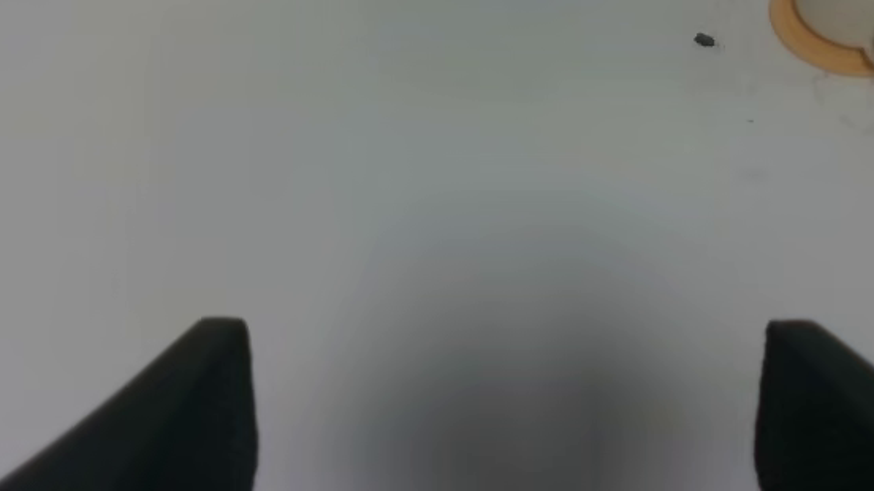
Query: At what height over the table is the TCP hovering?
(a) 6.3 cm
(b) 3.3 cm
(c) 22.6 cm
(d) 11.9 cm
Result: c
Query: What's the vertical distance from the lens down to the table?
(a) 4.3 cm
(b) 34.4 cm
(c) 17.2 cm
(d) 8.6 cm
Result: b
